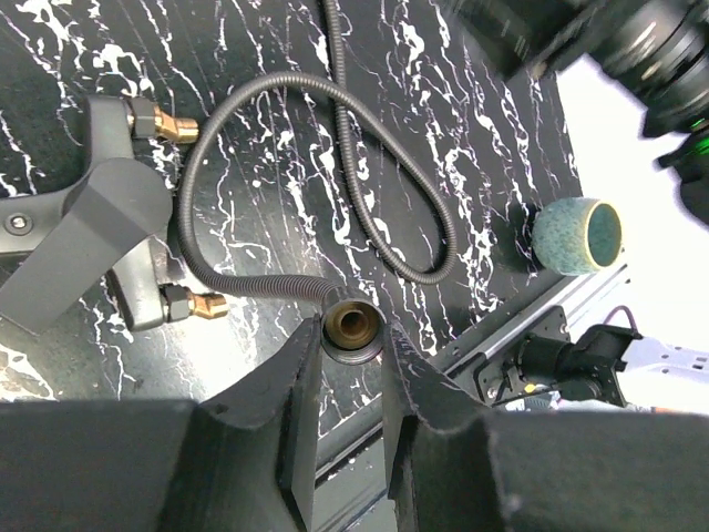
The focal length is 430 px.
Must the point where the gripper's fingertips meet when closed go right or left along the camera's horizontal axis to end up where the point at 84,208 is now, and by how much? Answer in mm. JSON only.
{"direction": "left", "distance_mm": 147}

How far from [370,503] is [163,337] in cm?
29.0

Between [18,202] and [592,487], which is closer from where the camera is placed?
[592,487]

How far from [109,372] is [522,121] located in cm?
57.9

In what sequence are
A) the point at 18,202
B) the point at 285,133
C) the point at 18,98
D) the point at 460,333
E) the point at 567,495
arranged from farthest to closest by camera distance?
the point at 460,333 → the point at 285,133 → the point at 18,98 → the point at 18,202 → the point at 567,495

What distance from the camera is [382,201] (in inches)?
18.69

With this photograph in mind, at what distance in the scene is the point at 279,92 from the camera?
0.408 metres

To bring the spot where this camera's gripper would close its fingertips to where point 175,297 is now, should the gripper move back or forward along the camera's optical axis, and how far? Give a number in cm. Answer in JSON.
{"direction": "forward", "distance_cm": 18.6}

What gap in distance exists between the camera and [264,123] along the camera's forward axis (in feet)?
1.315

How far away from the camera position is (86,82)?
325 millimetres

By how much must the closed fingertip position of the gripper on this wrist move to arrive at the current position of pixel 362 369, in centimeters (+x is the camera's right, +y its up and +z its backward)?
(0.9, -8.8, -31.6)

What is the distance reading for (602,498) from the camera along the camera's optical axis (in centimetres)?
3.0

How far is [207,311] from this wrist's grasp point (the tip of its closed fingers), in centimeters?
23.8

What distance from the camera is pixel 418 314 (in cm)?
50.6

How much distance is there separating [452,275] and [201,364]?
12.17 inches

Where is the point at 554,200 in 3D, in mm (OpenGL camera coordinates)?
(298, 105, -645)

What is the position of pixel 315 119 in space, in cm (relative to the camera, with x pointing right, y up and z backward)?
(-4.1, 15.0, -42.9)

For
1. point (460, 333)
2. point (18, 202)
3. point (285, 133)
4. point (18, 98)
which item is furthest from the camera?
point (460, 333)

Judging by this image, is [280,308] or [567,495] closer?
[567,495]

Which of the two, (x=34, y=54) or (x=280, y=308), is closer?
(x=34, y=54)

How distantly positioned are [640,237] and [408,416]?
2.645 feet

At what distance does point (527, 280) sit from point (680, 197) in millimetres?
332

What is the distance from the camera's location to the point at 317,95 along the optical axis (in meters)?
0.429

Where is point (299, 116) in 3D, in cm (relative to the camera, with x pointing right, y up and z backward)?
(-5.5, 14.9, -41.9)

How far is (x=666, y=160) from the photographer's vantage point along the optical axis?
290mm

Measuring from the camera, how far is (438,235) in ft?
1.705

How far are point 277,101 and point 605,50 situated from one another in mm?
272
